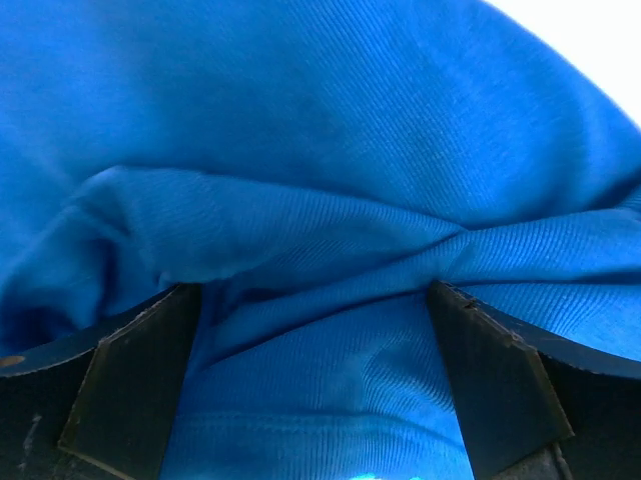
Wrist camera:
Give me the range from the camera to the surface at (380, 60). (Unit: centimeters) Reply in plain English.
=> Measured from the camera, the surface at (380, 60) is 12.3 centimeters away.
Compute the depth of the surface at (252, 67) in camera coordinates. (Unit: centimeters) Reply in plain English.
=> The distance between the lens and the surface at (252, 67) is 12.8 centimeters.
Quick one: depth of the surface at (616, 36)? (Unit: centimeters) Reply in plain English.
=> The z-distance from the camera to the surface at (616, 36) is 13.5 centimeters.
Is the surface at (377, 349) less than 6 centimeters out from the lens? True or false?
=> False
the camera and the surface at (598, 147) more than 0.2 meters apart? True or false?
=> False
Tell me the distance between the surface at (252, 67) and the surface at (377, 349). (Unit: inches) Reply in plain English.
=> Going straight from the surface at (252, 67) to the surface at (377, 349) covers 4.0 inches.
